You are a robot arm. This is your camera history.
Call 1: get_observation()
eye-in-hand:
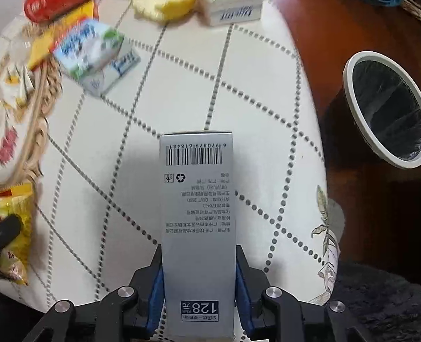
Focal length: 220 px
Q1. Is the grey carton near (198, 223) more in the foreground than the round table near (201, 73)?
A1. yes

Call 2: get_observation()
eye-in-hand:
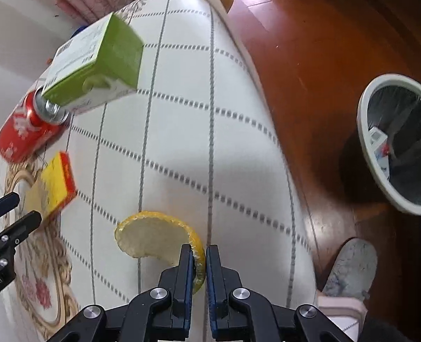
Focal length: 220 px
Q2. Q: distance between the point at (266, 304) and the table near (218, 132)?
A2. 10.8 cm

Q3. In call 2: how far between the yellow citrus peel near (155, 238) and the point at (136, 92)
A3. 12.6 cm

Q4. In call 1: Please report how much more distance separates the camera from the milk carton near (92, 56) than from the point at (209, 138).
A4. 3.4 cm

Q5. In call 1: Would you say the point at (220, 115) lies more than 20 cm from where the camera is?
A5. no

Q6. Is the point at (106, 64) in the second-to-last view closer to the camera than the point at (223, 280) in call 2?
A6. no

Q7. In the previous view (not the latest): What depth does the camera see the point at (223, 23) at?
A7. 14.7 cm

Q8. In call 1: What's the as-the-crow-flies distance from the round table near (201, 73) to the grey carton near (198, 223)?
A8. 10.4 cm

